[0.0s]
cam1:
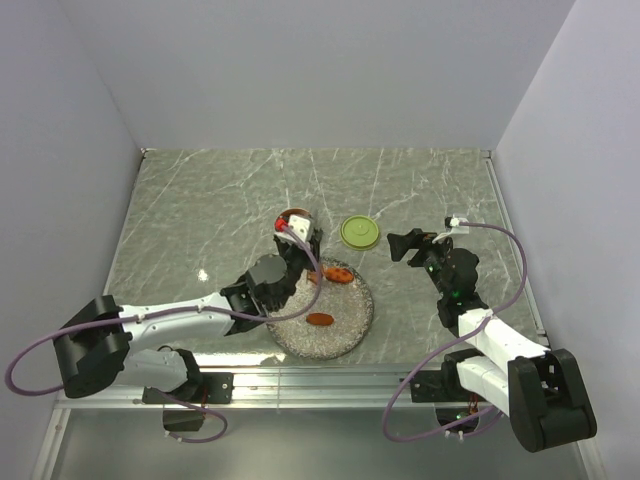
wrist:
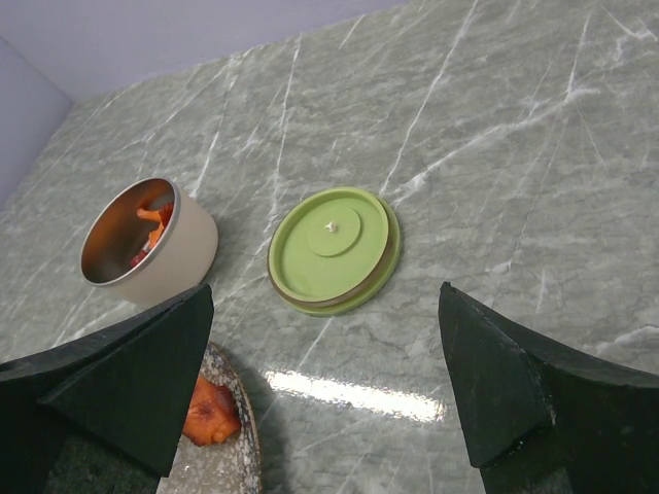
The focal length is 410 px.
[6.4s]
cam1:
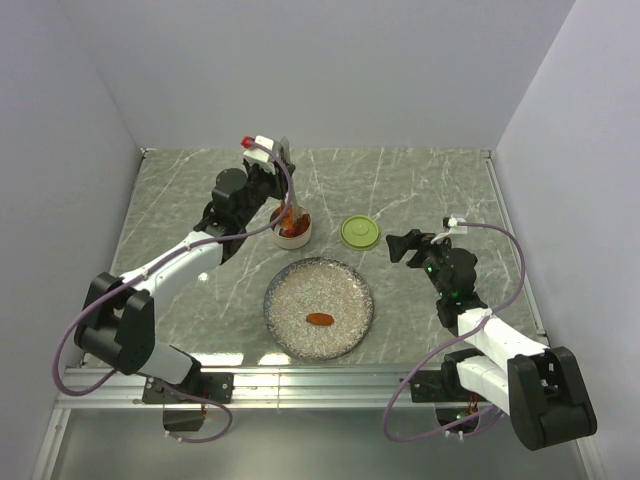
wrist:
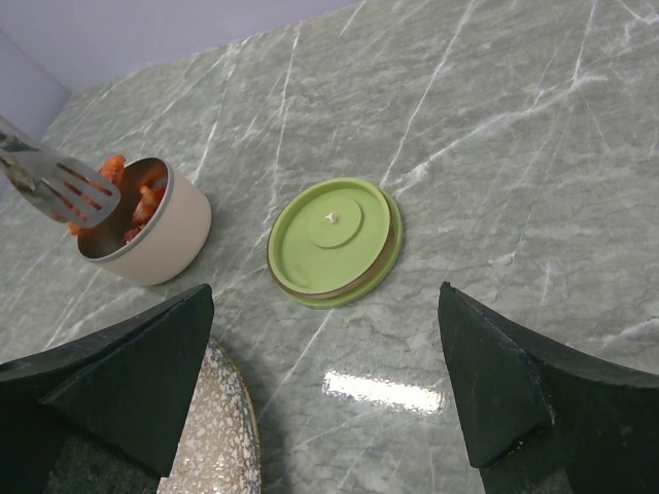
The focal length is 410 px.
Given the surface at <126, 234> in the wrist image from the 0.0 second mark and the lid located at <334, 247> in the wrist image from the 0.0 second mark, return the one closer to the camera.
lid located at <334, 247> in the wrist image from the 0.0 second mark

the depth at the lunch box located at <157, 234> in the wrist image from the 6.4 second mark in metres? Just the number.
0.343

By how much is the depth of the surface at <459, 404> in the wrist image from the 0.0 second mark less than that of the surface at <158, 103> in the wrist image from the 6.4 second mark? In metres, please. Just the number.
0.476

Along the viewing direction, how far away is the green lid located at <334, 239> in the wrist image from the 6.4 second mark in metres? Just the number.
0.314

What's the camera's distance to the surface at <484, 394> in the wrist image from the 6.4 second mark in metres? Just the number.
0.100

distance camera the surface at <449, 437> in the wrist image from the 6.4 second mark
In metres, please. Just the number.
0.227

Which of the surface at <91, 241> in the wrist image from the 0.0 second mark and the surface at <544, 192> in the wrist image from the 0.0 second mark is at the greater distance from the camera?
surface at <91, 241> in the wrist image from the 0.0 second mark

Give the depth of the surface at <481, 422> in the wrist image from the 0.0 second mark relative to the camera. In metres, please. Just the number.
0.103

